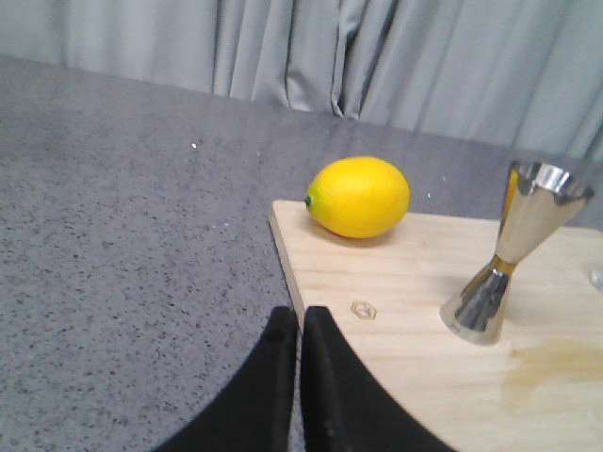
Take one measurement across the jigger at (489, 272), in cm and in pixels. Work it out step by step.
True size ≈ 12.1 cm
Endpoints: (452, 330), (559, 167)
Size in pixels = √((559 - 452)² + (330 - 167)²) = 195 px
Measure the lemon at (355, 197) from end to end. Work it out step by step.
True size ≈ 8.2 cm
Endpoints: (306, 197), (410, 197)
Size in pixels = 410 - 306 = 104 px
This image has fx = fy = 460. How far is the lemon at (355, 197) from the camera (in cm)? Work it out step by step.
Distance from the camera = focal length · true size / size in pixels = 460 · 8.2 / 104 = 36.3 cm
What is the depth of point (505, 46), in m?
0.729
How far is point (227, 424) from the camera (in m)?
0.067
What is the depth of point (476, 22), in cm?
73.3
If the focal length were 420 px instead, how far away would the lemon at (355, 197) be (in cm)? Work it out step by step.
Distance from the camera = focal length · true size / size in pixels = 420 · 8.2 / 104 = 33.1 cm
